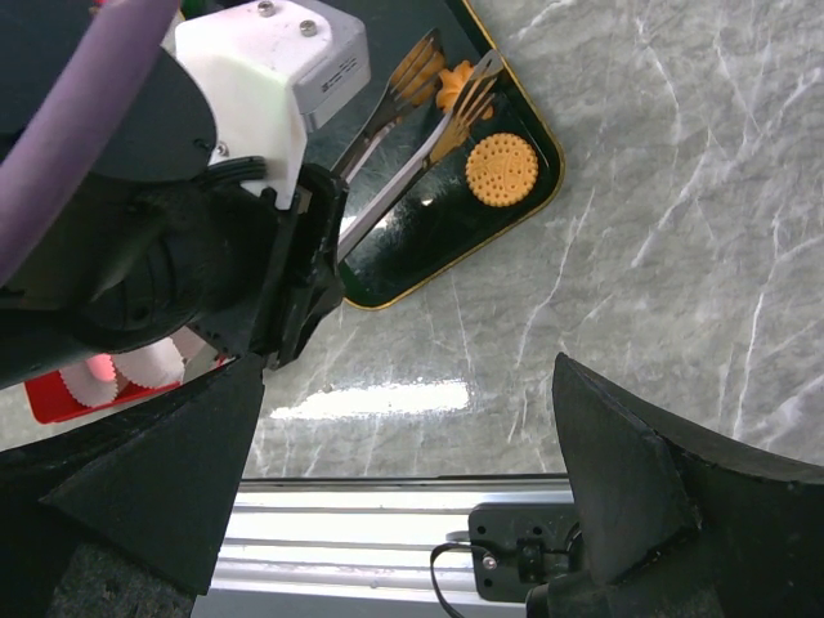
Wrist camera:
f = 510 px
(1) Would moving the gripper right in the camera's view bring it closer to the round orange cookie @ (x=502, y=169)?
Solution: yes
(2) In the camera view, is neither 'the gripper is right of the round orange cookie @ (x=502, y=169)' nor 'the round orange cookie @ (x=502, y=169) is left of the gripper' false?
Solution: no
